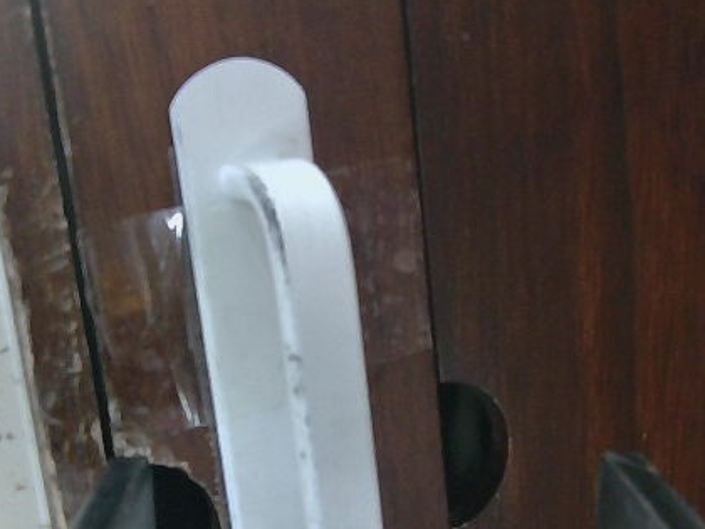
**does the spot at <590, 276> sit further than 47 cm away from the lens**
No

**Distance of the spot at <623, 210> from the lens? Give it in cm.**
21.4 cm

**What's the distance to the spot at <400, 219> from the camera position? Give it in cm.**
18.6 cm

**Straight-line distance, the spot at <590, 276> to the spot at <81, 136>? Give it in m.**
0.134 m

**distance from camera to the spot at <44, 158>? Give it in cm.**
15.2 cm

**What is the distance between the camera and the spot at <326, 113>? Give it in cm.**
17.4 cm

